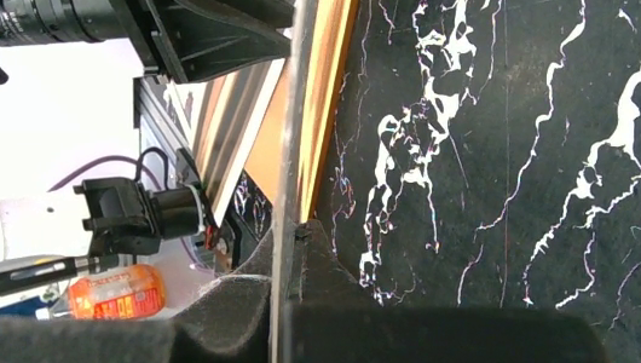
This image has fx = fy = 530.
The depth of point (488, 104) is 10.5 inches.
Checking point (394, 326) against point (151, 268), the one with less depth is point (394, 326).
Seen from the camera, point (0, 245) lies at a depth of 20.2 inches.
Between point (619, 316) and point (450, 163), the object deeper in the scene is point (450, 163).
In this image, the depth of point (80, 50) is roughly 30.8 inches.
